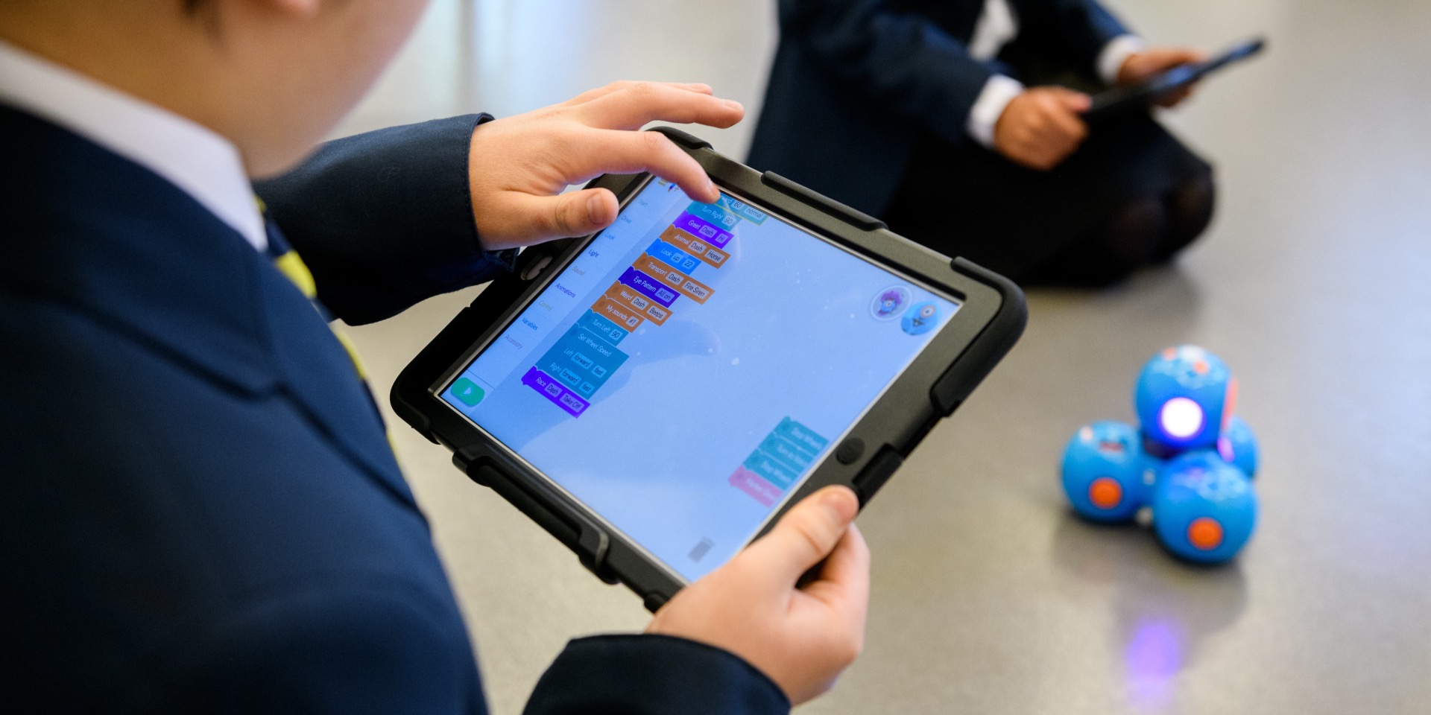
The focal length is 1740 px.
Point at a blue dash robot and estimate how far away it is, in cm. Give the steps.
Location: (1172, 459)
Edge pixels: (1169, 348), (1180, 556)
Size in pixels = √((1180 - 1169)² + (556 - 348)²) = 208 px
True size ≈ 15.8 cm
Depth = focal length × true size / size in pixels = 1740 × 15.8 / 208 = 132.2 cm
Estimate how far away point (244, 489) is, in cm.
59.1
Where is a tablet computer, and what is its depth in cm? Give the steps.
Location: (706, 369)
Edge pixels: (418, 429), (1019, 292)
Size in pixels = √((1019 - 418)² + (429 - 292)²) = 616 px
True size ≈ 28.3 cm
Depth = focal length × true size / size in pixels = 1740 × 28.3 / 616 = 79.9 cm
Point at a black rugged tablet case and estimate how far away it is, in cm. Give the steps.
Location: (846, 462)
Edge pixels: (408, 424), (1022, 304)
Size in pixels = √((1022 - 408)² + (424 - 304)²) = 626 px
True size ≈ 27.9 cm
Depth = focal length × true size / size in pixels = 1740 × 27.9 / 626 = 77.5 cm
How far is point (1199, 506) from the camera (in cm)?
126.9
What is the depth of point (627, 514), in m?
0.767
